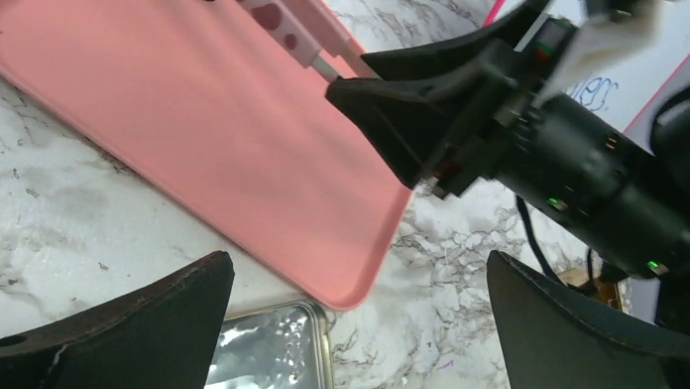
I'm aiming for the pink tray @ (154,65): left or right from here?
left
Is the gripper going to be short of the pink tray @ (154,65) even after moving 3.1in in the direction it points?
Yes.
